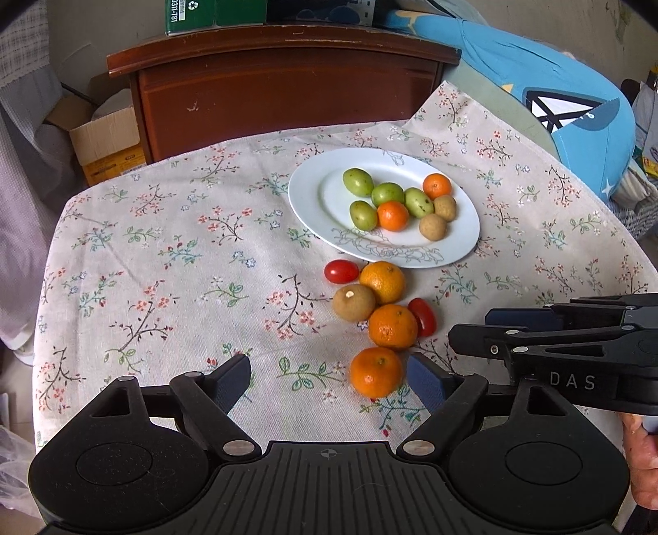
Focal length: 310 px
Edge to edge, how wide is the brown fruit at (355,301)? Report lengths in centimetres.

3.0 cm

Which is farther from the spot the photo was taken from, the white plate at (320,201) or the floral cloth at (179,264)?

the white plate

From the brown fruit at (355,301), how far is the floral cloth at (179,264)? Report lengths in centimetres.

15.3 cm

